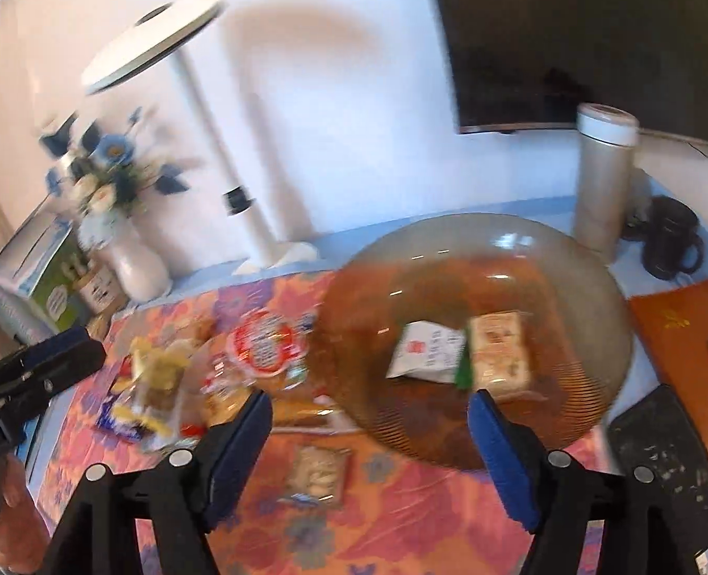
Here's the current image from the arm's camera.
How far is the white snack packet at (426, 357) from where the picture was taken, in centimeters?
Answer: 28.2
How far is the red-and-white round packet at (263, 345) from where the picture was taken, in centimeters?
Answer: 27.4
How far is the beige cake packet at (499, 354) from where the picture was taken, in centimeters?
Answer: 24.7
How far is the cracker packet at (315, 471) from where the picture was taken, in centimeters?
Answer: 24.7
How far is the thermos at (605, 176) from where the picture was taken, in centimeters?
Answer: 26.1
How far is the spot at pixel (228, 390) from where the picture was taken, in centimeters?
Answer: 29.7
